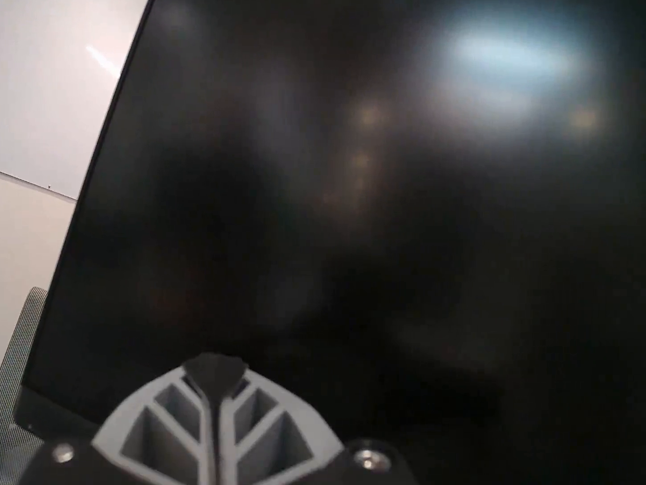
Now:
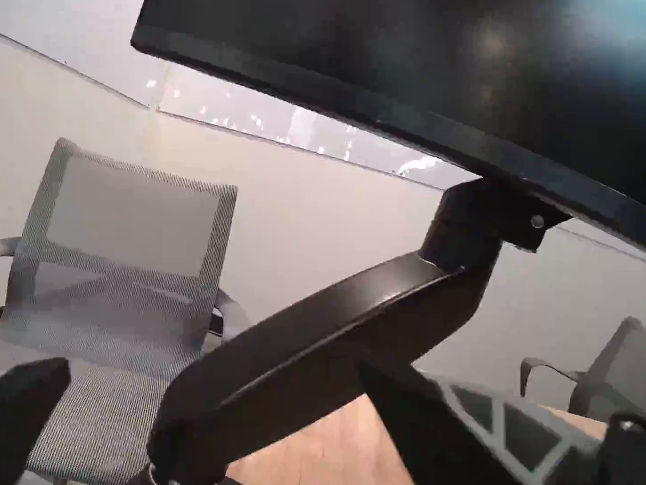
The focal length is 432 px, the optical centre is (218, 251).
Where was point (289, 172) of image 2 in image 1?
hidden
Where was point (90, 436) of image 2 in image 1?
out of view
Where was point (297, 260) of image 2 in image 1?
hidden
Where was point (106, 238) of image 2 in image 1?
hidden
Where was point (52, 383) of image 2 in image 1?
on the gripper
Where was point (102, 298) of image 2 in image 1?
hidden
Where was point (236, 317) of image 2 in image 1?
out of view
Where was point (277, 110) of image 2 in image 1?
hidden
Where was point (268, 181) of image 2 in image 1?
hidden
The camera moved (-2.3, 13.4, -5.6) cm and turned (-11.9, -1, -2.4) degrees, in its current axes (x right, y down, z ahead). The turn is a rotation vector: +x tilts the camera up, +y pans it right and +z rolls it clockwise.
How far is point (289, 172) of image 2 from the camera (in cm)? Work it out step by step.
In image 1: hidden, so can't triangulate
Depth by eye ≈ 243.4 cm
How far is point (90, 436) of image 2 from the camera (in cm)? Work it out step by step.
In image 1: out of view, so can't triangulate
Depth by eye ≈ 66.2 cm
